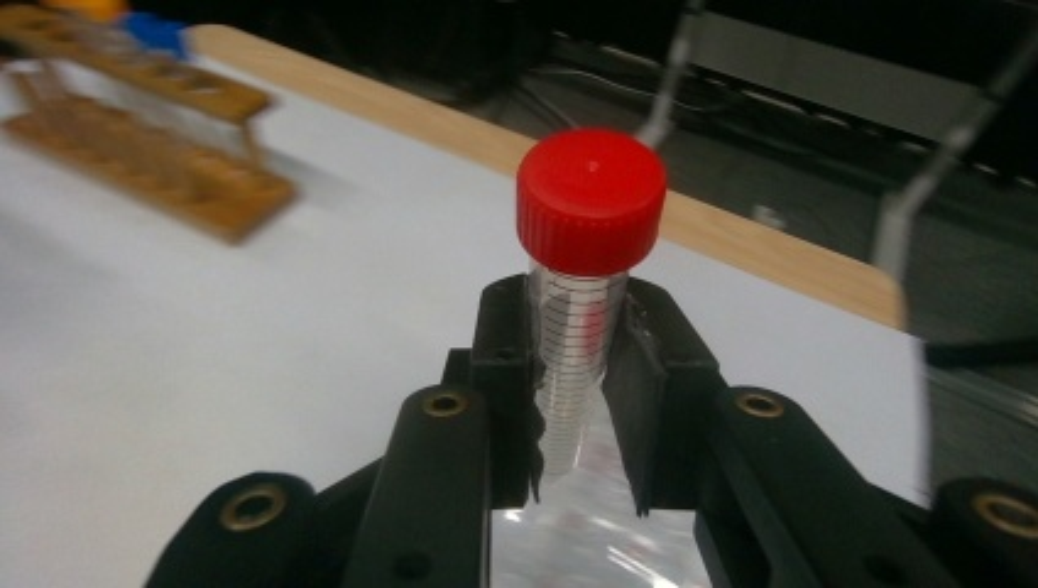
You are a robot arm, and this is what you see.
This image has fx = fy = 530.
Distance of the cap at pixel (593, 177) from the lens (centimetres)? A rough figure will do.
around 6cm

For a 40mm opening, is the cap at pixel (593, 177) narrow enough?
yes

